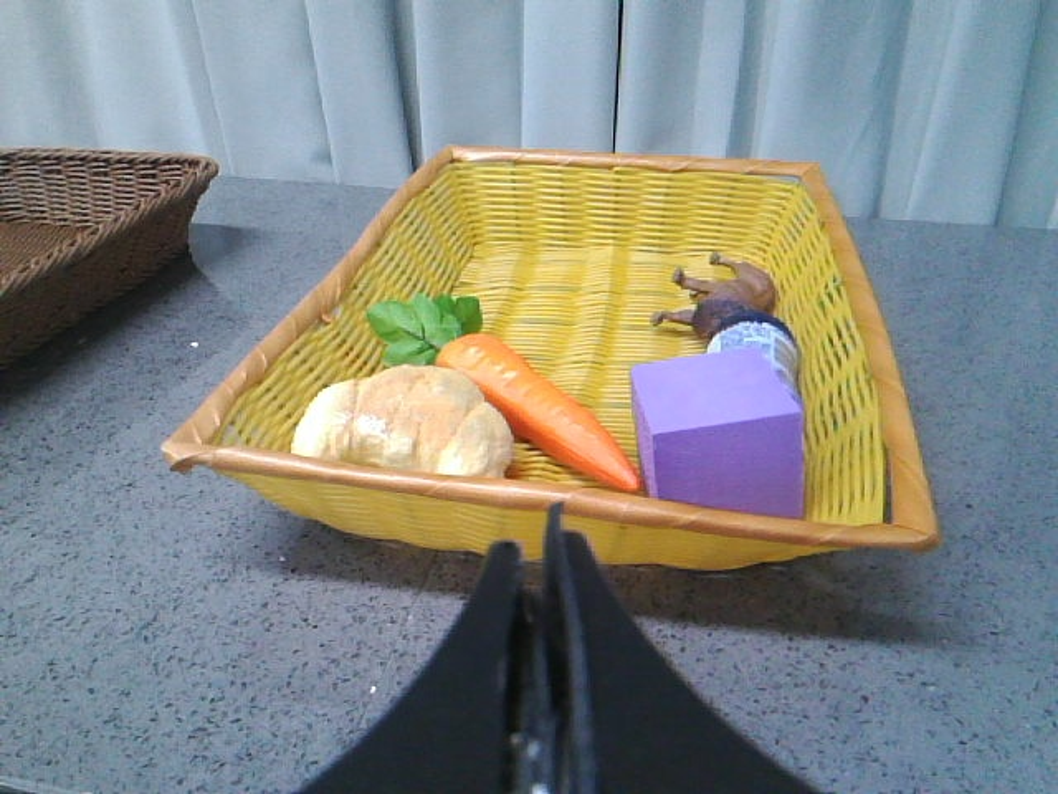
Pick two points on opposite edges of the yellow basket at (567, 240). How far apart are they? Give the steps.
True size: about 29.9 cm
Opposite edges: (260, 343), (897, 372)
Size in the image = sqrt((897 - 260)^2 + (372 - 343)^2) = 638 px
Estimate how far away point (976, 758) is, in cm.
28.1
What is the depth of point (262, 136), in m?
0.817
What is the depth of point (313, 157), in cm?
81.8
